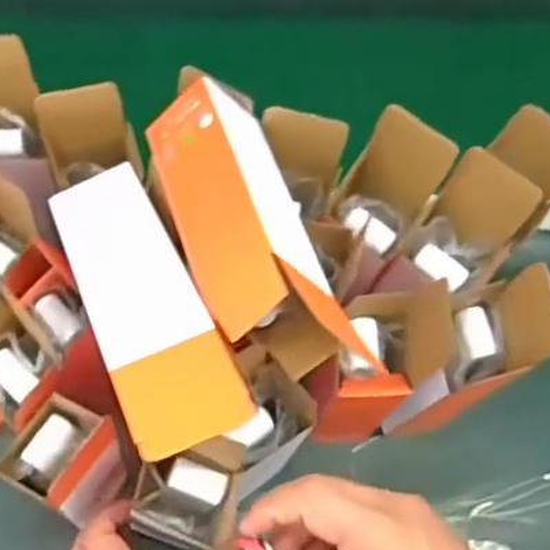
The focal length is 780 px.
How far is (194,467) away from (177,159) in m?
0.208

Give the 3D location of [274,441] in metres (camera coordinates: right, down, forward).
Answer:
(-0.002, 0.118, 0.546)

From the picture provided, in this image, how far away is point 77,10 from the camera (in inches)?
47.35

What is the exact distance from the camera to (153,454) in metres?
0.380

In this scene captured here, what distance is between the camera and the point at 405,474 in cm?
71.0

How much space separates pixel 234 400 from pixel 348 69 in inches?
36.45

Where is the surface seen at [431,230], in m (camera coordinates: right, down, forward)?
(0.112, -0.031, 0.593)

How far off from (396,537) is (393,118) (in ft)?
1.043

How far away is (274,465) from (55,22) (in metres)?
0.839

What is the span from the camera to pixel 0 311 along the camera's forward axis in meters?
0.534

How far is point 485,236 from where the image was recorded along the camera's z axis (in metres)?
0.596

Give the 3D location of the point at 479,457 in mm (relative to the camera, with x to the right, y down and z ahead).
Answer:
(183, 168, 727)

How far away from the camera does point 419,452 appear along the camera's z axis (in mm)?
719

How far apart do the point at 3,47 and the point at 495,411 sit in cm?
52.9

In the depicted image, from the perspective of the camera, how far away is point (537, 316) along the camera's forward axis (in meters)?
0.548

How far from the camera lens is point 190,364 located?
16.22 inches

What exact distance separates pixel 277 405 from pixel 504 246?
0.675ft

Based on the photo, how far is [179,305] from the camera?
44.8 centimetres
